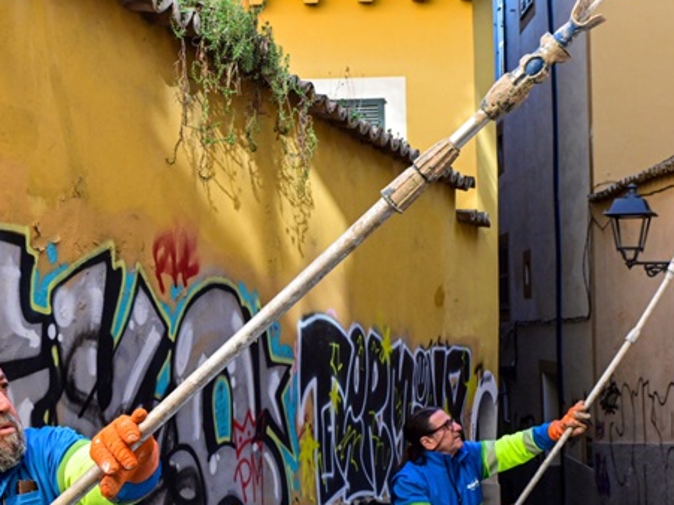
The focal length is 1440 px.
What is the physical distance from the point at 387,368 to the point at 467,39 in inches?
174

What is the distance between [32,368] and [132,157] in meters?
1.45

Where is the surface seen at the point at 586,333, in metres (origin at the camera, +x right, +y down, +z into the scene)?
(3.10, 1.02, 18.32)

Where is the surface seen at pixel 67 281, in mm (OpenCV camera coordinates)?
(-1201, 130, 6356)

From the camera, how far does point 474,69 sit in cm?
1448

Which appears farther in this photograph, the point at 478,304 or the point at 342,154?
the point at 478,304

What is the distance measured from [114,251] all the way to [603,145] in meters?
11.9

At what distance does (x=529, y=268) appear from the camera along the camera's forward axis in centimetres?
2129

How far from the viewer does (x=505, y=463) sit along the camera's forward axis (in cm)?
797

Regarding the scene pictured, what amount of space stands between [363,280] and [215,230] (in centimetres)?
288

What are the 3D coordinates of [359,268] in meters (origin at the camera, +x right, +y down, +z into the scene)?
(0.16, 0.12, 10.74)

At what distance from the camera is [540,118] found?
20.9 m

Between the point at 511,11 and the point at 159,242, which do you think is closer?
the point at 159,242

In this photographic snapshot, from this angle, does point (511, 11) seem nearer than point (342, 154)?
No

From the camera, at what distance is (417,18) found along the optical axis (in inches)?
570

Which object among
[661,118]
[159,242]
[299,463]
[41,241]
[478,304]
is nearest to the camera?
[41,241]

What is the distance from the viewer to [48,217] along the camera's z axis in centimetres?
617

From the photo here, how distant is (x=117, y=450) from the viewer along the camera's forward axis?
3573 millimetres

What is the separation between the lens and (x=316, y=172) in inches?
386

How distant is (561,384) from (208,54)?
12408 mm

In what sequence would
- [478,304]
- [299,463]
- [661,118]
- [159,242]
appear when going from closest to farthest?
[159,242] < [299,463] < [478,304] < [661,118]

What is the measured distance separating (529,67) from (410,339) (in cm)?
839

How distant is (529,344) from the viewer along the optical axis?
69.6 ft
